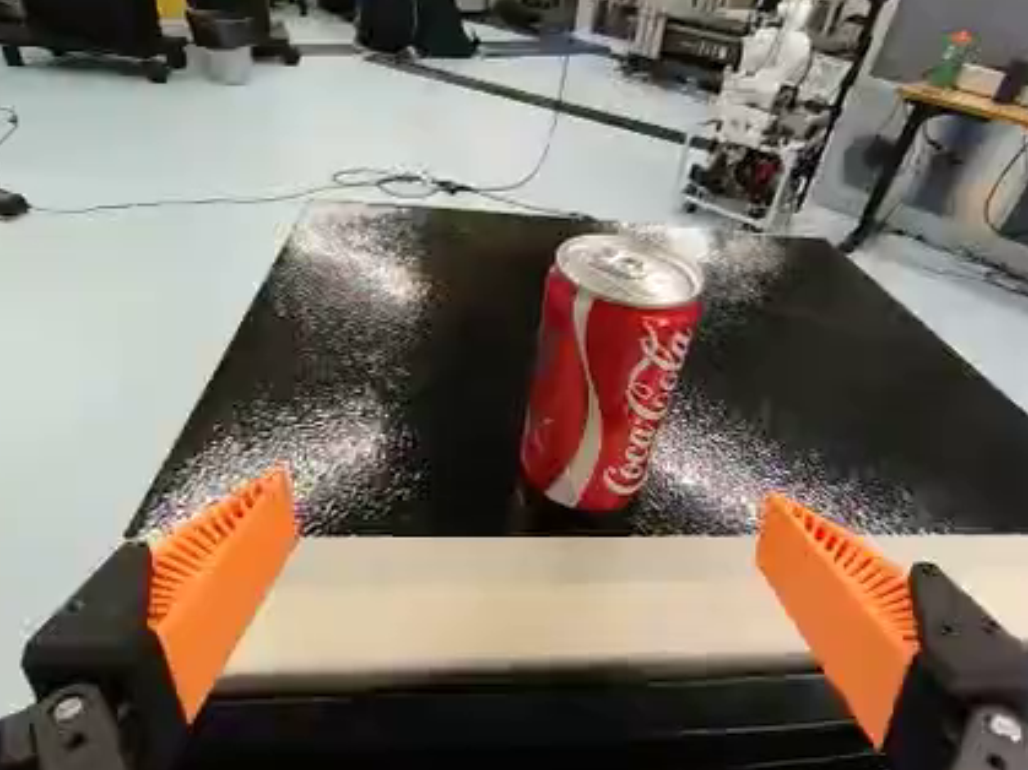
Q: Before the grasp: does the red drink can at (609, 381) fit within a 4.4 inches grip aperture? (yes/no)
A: Yes.
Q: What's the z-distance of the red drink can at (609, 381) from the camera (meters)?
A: 0.211 meters.
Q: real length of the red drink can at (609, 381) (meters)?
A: 0.112 meters.
